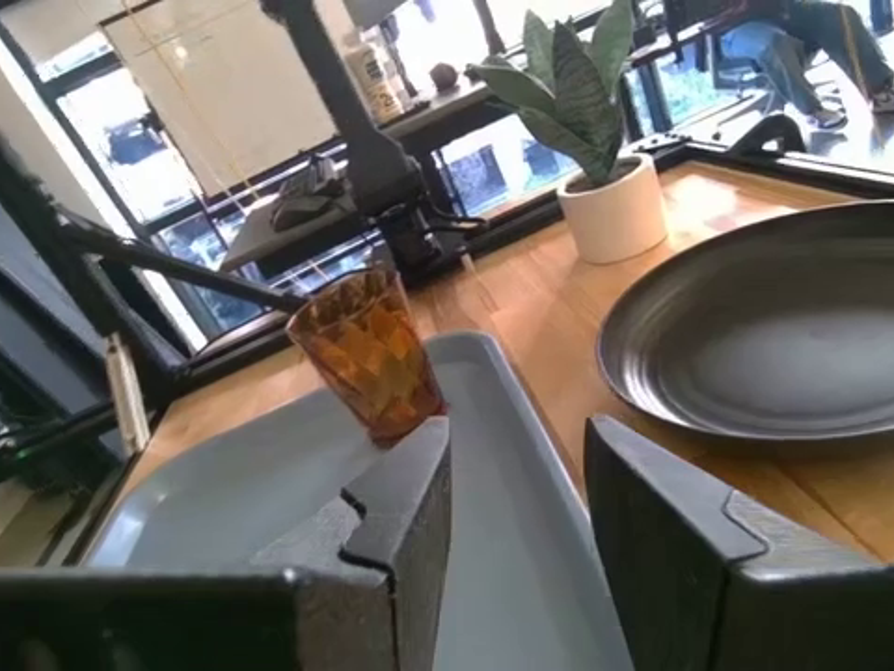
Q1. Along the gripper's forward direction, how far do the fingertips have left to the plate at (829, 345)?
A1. About 24.7 cm along the axis.

